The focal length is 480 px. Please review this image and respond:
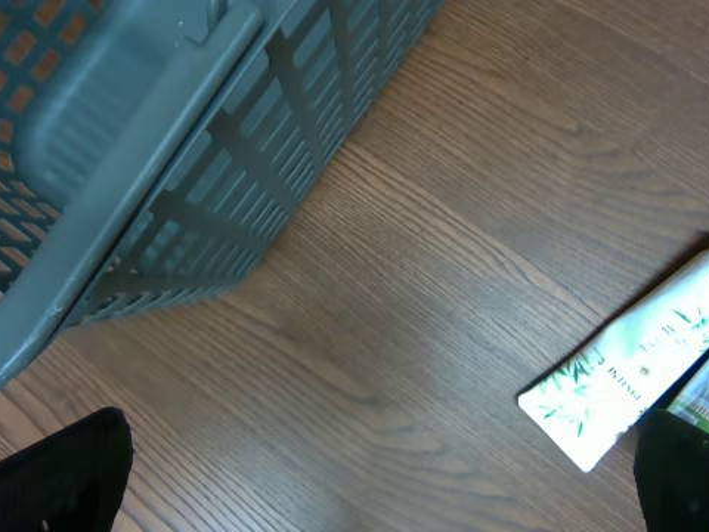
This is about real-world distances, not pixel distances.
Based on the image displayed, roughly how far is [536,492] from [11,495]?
38.9cm

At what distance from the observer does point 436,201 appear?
0.402 metres

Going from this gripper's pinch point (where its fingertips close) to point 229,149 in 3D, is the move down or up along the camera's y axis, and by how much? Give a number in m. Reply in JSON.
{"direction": "up", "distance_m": 0.082}

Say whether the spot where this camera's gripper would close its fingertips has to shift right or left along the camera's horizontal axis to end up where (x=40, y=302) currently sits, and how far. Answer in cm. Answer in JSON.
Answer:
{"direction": "left", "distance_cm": 9.1}

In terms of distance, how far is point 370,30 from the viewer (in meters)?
0.256

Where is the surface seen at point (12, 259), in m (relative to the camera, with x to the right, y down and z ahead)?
(-0.201, -0.004, 0.289)

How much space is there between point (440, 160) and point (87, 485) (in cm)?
36.8

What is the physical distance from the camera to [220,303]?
0.412 meters

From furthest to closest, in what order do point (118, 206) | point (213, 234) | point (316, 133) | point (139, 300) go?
point (316, 133)
point (213, 234)
point (139, 300)
point (118, 206)

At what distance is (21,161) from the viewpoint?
0.408 meters

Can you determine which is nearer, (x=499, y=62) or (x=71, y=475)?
(x=71, y=475)

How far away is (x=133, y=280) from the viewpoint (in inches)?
7.90

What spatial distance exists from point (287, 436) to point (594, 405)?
24.2cm

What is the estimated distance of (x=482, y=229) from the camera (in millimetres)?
395

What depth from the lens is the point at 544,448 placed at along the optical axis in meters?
0.373

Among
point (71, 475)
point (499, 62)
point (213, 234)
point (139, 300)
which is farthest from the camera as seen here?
point (499, 62)

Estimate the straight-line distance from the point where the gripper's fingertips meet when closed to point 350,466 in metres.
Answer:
0.320

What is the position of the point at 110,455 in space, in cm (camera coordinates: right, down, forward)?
(-4.3, 3.3, 8.5)

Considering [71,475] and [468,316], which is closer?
[71,475]

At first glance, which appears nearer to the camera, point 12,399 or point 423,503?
point 423,503

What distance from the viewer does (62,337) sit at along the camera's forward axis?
425mm

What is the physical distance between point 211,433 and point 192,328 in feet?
0.291

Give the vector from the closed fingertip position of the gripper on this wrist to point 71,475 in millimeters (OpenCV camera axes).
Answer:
(-47, -2, -20)

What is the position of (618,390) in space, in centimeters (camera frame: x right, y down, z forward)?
(19.5, 9.2, 34.4)

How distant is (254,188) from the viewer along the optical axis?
259mm

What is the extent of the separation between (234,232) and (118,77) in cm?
23.5

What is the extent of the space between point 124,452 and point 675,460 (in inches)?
3.77
